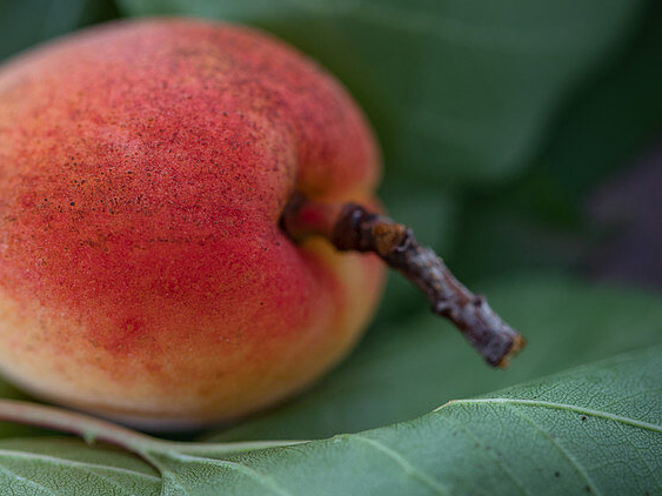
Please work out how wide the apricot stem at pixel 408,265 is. My estimate is 0.003m.
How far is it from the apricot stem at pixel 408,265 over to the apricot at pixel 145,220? About 0.026m apart.
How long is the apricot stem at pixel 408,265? Around 0.027m long.
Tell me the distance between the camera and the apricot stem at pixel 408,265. 0.134m, roughly.
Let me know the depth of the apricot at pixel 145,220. About 0.128m.
